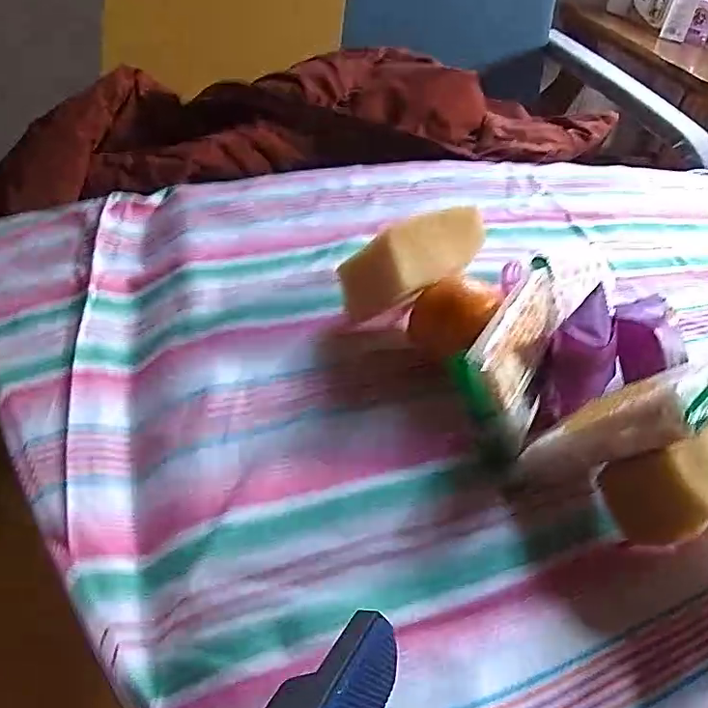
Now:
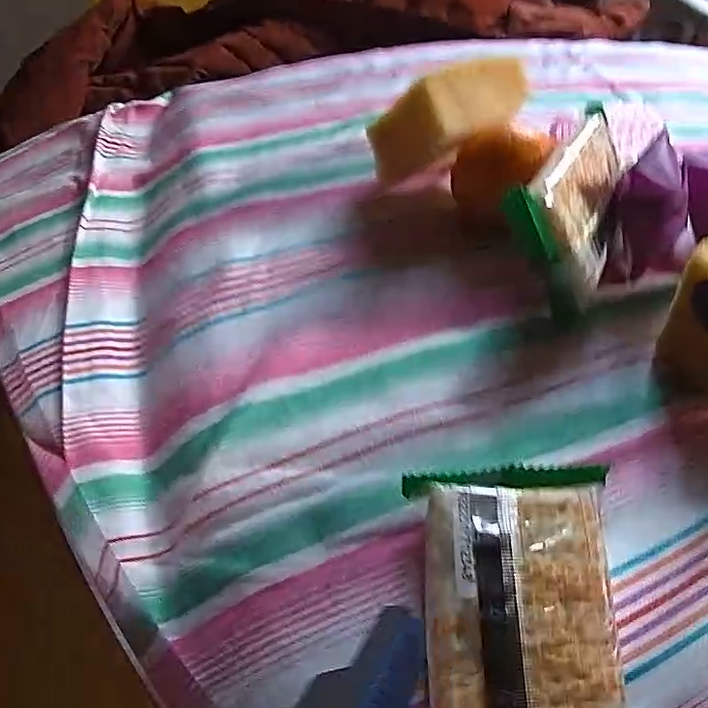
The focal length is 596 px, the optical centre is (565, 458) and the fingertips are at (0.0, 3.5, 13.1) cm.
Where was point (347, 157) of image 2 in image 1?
[319, 288]
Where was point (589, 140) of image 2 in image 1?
[531, 296]
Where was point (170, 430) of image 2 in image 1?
[161, 537]
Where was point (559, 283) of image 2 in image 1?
[492, 434]
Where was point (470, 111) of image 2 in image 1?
[428, 264]
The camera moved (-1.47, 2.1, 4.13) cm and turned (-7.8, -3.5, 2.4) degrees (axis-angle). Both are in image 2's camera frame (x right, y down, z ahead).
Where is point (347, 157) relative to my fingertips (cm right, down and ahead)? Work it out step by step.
Match in image 1: (319, 288)
Lens distortion: too large to triangulate
Depth by eye ≈ 26.6 cm
Right of the camera ≈ -11.3 cm
Down from the camera ≈ -15.6 cm
Offset = (right, down, depth) - fingertips = (-11.3, -15.6, 26.6) - (0.0, 3.5, 13.1) = (-11.3, -19.1, 13.5) cm
Between the fingers? no
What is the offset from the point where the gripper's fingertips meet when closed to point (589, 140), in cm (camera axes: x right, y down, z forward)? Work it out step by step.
Match in image 1: (531, 296)
Lens distortion: too large to triangulate
Depth by eye ≈ 23.5 cm
Right of the camera ≈ 1.1 cm
Down from the camera ≈ -14.0 cm
Offset = (right, down, depth) - fingertips = (1.1, -14.0, 23.5) - (0.0, 3.5, 13.1) = (1.1, -17.5, 10.4) cm
Between the fingers? no
